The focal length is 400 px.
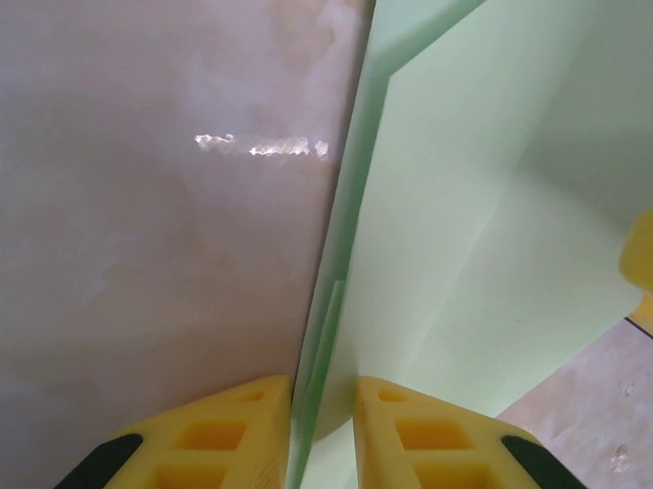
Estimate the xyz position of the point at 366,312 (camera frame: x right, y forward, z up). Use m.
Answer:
(0.012, 0.100, -0.016)

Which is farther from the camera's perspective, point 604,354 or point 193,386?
point 604,354

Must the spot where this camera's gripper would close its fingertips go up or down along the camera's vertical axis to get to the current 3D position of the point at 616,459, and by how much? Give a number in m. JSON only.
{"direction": "down", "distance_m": 0.068}

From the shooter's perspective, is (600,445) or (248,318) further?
(600,445)

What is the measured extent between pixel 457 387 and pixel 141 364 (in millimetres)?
93

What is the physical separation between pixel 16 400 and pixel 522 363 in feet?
0.45

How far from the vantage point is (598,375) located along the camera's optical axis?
0.16 metres

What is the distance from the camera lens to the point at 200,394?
0.08 m

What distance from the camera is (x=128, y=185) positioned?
6.7 cm

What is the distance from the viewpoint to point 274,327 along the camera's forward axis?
0.287 ft

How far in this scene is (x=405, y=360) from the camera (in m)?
0.11

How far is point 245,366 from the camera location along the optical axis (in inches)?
3.41

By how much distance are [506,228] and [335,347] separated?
2.36 inches

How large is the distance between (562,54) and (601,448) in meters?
0.17

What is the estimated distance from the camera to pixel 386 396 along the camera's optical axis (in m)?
0.08

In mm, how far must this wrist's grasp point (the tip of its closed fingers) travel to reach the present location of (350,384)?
11

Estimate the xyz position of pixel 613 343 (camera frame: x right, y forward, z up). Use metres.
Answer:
(0.119, 0.161, -0.039)

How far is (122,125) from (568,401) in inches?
7.02

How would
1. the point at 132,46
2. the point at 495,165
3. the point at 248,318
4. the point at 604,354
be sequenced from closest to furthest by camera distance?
the point at 132,46 → the point at 248,318 → the point at 495,165 → the point at 604,354

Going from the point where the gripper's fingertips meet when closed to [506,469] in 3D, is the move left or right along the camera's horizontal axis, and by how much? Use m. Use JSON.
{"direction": "right", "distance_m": 0.025}

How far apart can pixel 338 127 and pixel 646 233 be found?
0.186 feet

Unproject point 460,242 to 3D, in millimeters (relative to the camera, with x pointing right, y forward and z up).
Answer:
(38, 109, 1)

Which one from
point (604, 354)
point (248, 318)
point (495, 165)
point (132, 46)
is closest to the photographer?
point (132, 46)

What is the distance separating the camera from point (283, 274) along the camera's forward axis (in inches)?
3.34

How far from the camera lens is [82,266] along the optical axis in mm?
67

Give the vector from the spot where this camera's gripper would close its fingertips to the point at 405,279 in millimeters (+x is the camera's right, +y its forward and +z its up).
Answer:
(21, 10, 26)

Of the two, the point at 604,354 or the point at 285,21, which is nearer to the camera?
the point at 285,21
